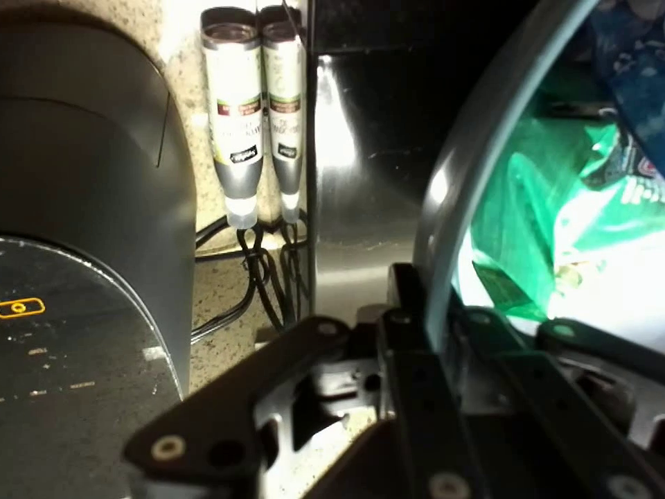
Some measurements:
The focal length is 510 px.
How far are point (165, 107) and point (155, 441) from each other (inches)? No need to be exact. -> 16 inches
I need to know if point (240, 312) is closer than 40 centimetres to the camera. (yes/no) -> No
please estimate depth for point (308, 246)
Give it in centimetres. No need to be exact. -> 30 centimetres
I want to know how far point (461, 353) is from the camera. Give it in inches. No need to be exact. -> 5 inches
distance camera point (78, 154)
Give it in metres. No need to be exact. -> 0.30 metres
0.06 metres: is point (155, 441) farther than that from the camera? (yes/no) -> Yes
